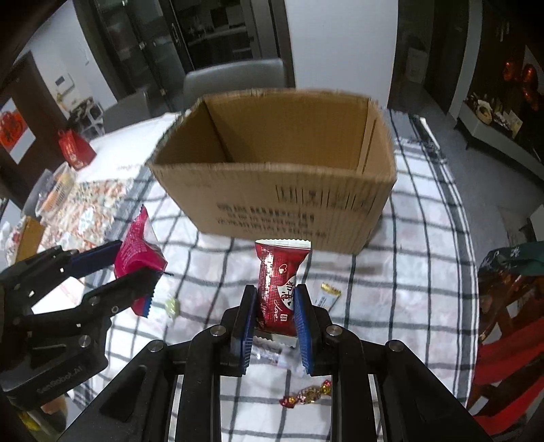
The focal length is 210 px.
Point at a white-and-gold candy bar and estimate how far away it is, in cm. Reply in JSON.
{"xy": [326, 296], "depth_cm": 24.1}
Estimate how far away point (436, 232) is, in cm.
26.1
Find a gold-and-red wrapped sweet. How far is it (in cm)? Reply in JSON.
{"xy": [306, 396], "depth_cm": 18.0}
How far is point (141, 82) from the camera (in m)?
1.167
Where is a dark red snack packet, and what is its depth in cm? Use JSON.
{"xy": [279, 282], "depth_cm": 11.6}
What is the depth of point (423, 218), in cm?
27.5
